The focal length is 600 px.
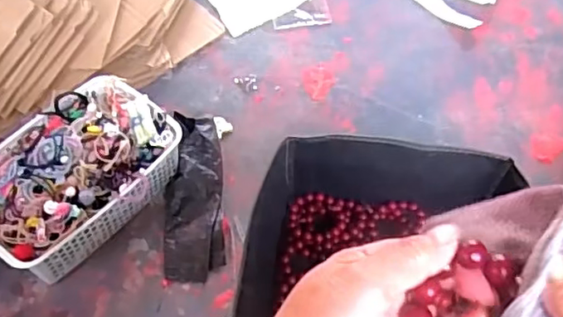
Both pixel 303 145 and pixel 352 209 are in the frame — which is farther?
pixel 352 209

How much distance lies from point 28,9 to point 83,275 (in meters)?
0.441

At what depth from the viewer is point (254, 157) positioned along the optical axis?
95.9cm

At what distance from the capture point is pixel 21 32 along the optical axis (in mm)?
950

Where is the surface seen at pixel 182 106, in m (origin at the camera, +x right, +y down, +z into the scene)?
(-0.170, -0.088, 1.010)

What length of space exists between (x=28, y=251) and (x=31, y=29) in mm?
388

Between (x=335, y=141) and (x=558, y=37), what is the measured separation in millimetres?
622

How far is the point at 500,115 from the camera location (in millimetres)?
1018

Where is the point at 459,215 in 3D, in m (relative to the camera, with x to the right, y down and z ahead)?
(0.097, 0.031, 0.329)

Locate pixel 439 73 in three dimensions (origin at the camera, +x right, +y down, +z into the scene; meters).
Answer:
(0.281, -0.152, 1.070)

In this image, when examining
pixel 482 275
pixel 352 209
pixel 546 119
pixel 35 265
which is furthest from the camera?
pixel 546 119

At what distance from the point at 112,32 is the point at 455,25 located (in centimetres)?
63.6

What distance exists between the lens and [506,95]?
104.9 centimetres

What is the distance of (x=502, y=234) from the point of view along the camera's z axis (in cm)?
30.3

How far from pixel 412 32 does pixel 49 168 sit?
2.308 feet

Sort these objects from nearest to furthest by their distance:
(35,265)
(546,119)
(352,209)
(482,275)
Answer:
1. (482,275)
2. (35,265)
3. (352,209)
4. (546,119)

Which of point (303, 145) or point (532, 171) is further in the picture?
point (532, 171)

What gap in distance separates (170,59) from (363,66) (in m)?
0.348

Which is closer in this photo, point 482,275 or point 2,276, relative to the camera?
point 482,275

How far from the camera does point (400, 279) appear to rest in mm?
264

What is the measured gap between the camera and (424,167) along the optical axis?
0.777 m

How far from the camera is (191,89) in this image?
1.038 meters

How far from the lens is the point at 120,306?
0.819 m
